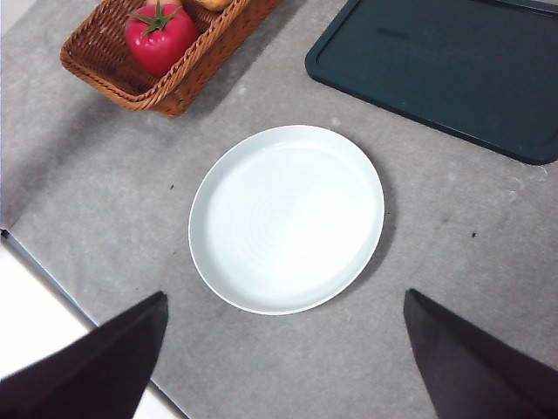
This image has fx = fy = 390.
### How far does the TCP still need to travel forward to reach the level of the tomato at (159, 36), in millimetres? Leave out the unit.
384

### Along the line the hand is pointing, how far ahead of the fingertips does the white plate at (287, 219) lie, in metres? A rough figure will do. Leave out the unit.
0.24

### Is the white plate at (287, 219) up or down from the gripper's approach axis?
down

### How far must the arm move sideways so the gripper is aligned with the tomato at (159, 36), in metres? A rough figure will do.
0.14 left

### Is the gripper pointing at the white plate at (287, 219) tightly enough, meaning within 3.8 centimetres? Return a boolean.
False

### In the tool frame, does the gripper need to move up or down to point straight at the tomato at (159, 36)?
up

